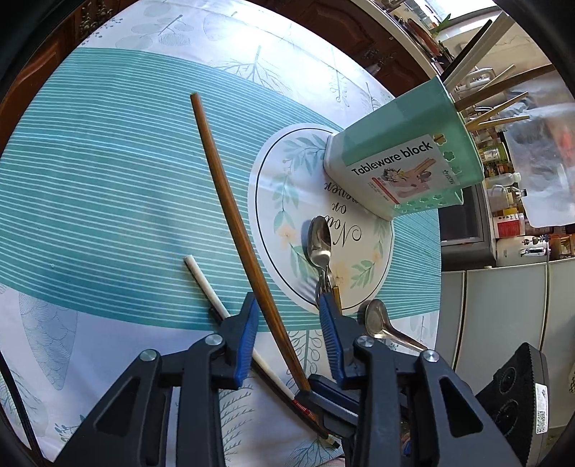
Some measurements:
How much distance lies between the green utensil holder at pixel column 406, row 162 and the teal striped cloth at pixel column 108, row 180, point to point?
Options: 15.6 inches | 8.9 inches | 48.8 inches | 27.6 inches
8.9 inches
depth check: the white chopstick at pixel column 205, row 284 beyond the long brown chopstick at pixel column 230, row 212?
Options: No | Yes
Yes
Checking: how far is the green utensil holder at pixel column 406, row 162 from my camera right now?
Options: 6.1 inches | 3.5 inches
6.1 inches
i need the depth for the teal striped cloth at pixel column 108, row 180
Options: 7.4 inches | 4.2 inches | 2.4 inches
4.2 inches
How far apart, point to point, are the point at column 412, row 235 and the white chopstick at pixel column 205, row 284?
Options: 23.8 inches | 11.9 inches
11.9 inches
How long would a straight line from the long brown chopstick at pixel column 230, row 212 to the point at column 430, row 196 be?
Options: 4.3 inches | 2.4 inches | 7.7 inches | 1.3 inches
7.7 inches
